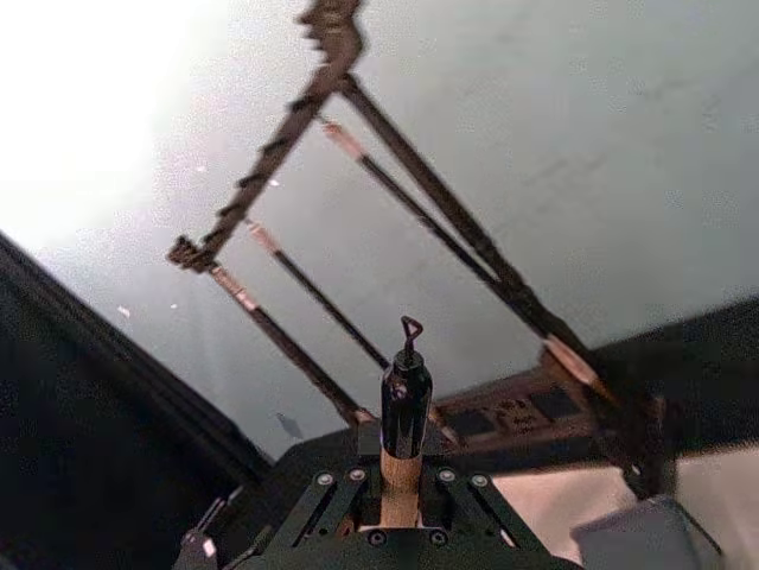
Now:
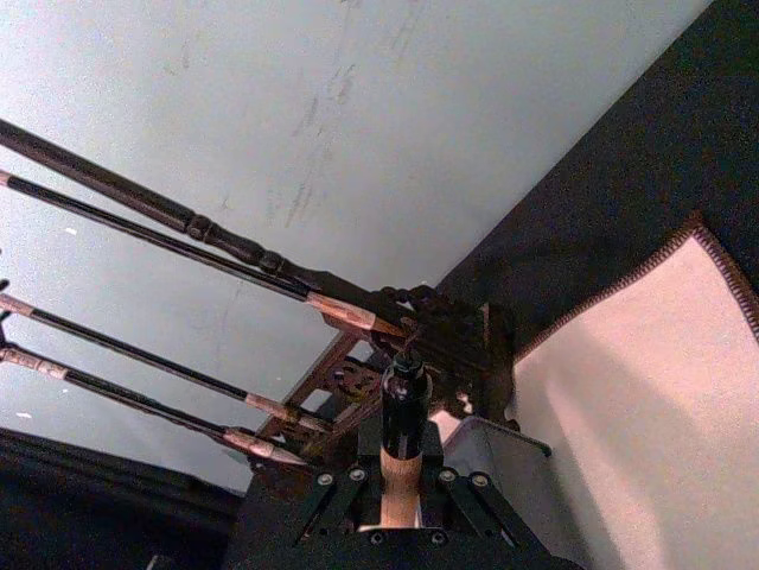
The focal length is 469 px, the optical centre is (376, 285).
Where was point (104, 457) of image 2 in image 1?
[169, 376]
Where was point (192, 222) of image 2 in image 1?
[482, 240]
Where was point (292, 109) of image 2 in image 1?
[536, 161]
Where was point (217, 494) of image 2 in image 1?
[248, 449]
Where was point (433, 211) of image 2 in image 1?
[612, 289]
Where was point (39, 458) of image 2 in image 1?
[117, 355]
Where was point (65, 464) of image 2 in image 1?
[136, 369]
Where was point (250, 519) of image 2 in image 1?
[284, 486]
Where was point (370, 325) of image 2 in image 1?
[588, 381]
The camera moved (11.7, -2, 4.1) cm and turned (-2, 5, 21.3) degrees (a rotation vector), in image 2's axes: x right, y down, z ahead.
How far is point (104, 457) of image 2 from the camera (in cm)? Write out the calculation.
Match in image 1: (169, 376)
Lens distortion: small
With the camera's turn undone = (169, 376) rotated by (2, -5, -21.3) degrees = (168, 441)
Shift in x = 168 - 104 = 64 px
Pixels from centre = 168 - 376 = -208 px
Depth = (focal length × move right - pixels from centre × move ahead) / shift = (469 × 11.7 - (-208) × 4.1) / 64 = (5487.3 - (-852.8)) / 64 = 6340.1 / 64 = 99.1 cm
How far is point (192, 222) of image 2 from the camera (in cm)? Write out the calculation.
Match in image 1: (482, 240)
Lens distortion: small
With the camera's turn undone = (482, 240) rotated by (2, -5, -21.3) degrees = (415, 197)
Shift in x = 415 - 192 = 223 px
Pixels from centre = 415 - 376 = 39 px
Depth = (focal length × move right - pixels from centre × move ahead) / shift = (469 × 11.7 - 39 × 4.1) / 223 = (5487.3 - 159.9) / 223 = 5327.4 / 223 = 23.9 cm
